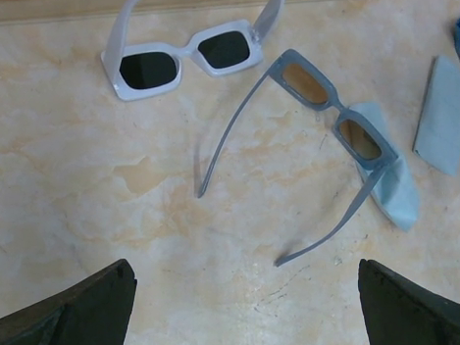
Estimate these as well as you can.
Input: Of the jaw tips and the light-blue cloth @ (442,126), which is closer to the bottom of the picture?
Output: the jaw tips
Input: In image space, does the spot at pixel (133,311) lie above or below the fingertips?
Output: below
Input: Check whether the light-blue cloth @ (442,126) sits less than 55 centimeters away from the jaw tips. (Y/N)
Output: Y
